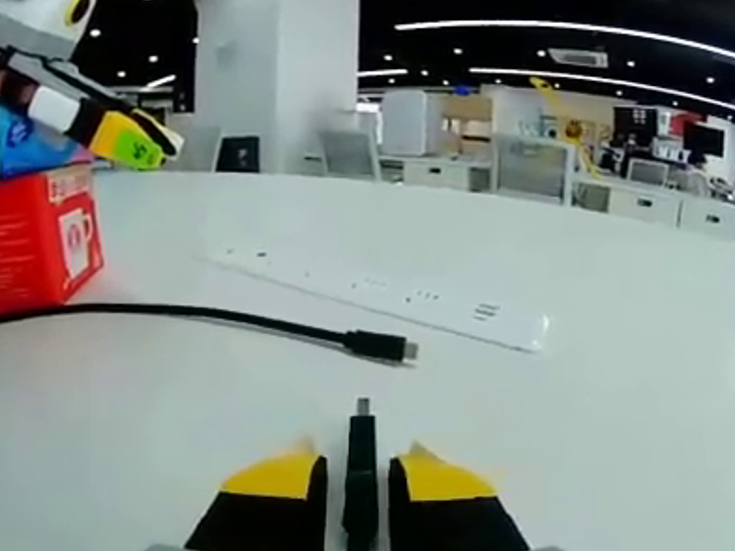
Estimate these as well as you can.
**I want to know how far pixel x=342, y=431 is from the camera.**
0.142 m

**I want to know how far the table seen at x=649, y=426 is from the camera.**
0.133 m

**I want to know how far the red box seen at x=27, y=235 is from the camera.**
0.191 m

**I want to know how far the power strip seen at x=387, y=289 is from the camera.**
0.279 m

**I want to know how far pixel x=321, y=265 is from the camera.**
0.324 m

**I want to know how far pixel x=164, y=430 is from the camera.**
0.131 m

